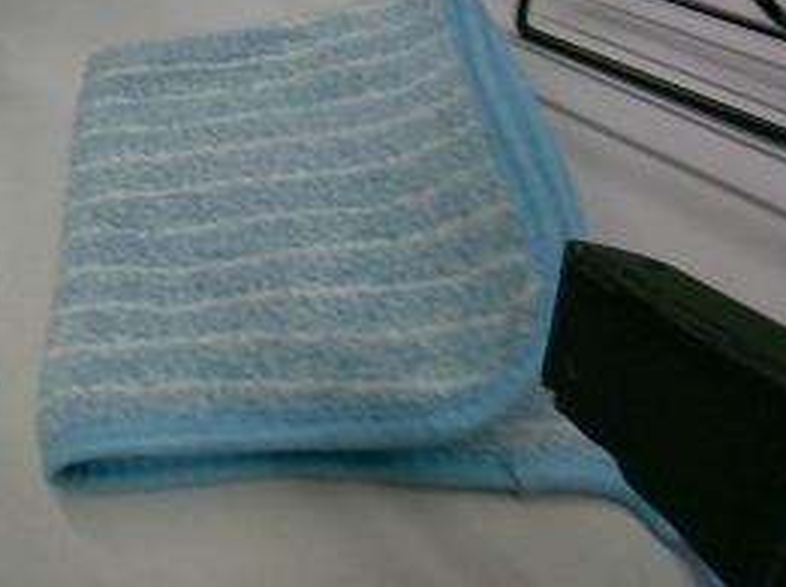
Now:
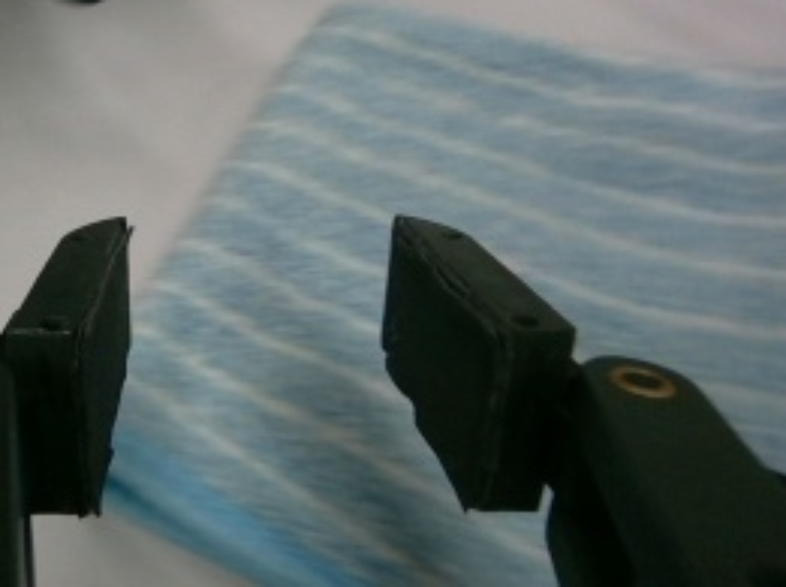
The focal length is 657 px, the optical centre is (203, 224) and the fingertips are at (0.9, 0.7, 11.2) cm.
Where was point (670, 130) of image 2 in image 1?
[348, 52]
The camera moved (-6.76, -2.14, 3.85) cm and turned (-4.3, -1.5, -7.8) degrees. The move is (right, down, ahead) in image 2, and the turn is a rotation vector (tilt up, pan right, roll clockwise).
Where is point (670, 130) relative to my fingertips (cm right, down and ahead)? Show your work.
Match in image 1: (348, 52)
Lens distortion: small
With the camera's turn undone = (348, 52) rotated by (4.3, 1.5, 7.8) degrees = (396, 20)
Shift in x = 396 − 670 = -274 px
Pixels from centre = 396 − 203 = 193 px
Depth = (focal length × move right − pixels from centre × move ahead) / shift = (657 × (-6.76) − 193 × 3.85) / (-274) = (-4441.32 − 743.05) / (-274) = -5184.37 / (-274) = 18.9 cm
Right of the camera ≈ 13.6 cm
Down from the camera ≈ -2.7 cm
Offset = (right, down, depth) − fingertips = (13.6, -2.7, 18.9) − (0.9, 0.7, 11.2) = (12.7, -3.4, 7.7) cm
Is that point where the fingertips would close? no
